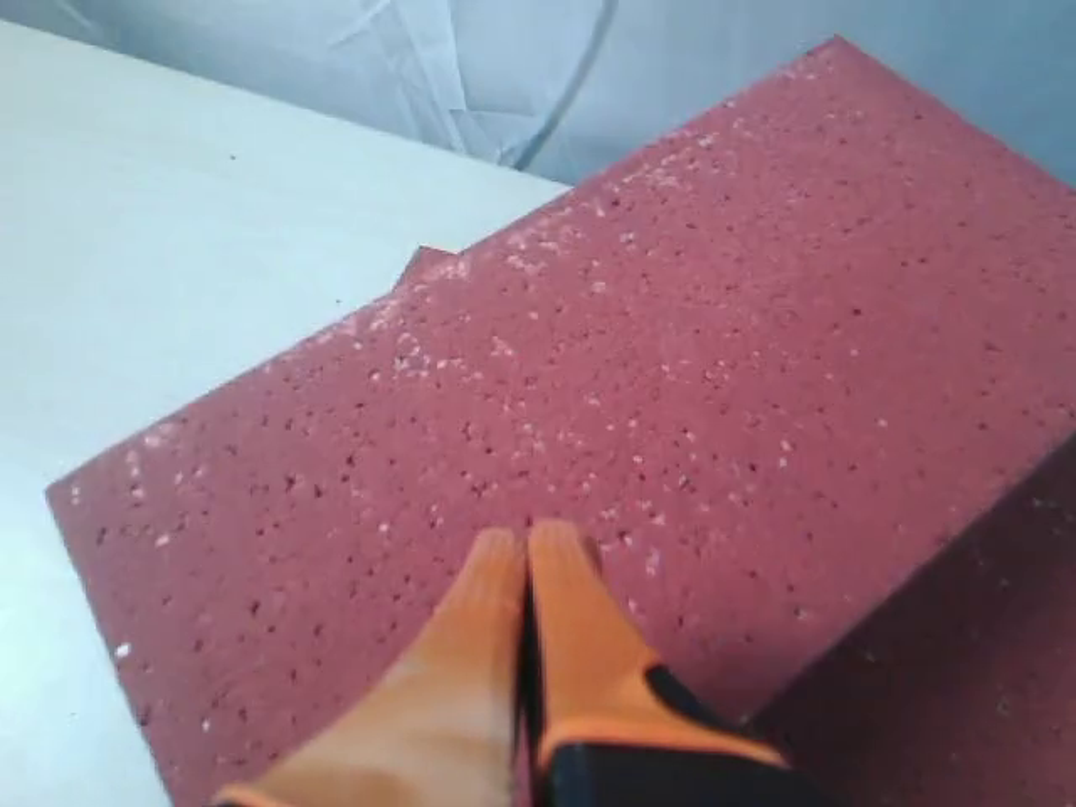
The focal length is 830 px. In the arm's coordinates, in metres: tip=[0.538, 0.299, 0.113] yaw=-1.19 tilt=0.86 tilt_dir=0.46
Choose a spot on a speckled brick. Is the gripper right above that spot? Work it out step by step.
Speckled brick: at (767, 357)
Where the gripper would land: (545, 638)
Offset right in the picture ≈ 0.048 m
Offset up in the picture ≈ 0.058 m
Picture right, in the arm's axes = (cos(yaw), sin(yaw)) = (cos(-1.19), sin(-1.19)) = (0.372, -0.928)
Picture up, in the arm's axes = (-sin(yaw), cos(yaw)) = (0.928, 0.372)
Move = offset right · picture right + offset up · picture up = 0.048 · (0.372, -0.928) + 0.058 · (0.928, 0.372) = (0.072, -0.023) m
New position = tip + move = (0.538, 0.299) + (0.072, -0.023) = (0.610, 0.276) m
Distance to move = √(0.072² + (-0.023)²) = 0.076 m
Lined up (within 0.02 m)? 0.076 ≥ 0.02, so no
